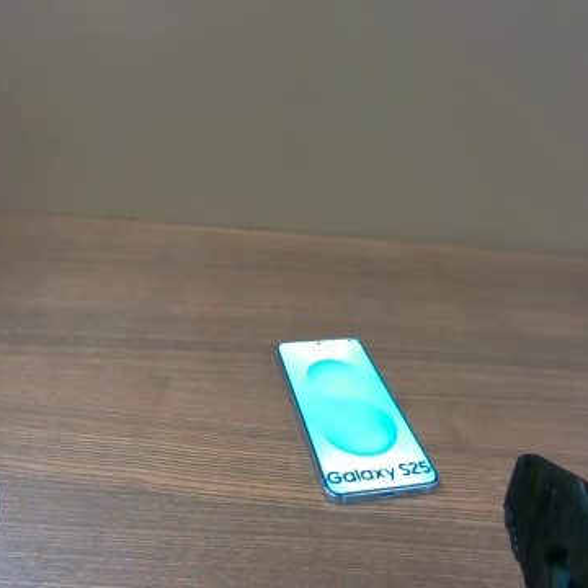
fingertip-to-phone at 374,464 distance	242 mm
